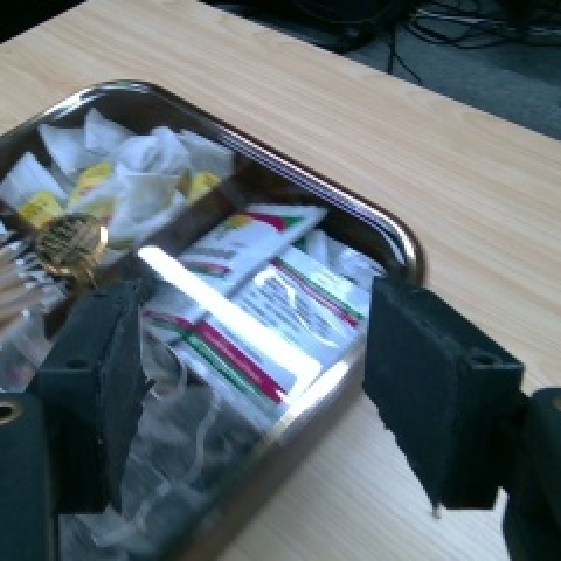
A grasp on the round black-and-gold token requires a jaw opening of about 0.033 m.
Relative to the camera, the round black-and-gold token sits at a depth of 0.234 m.
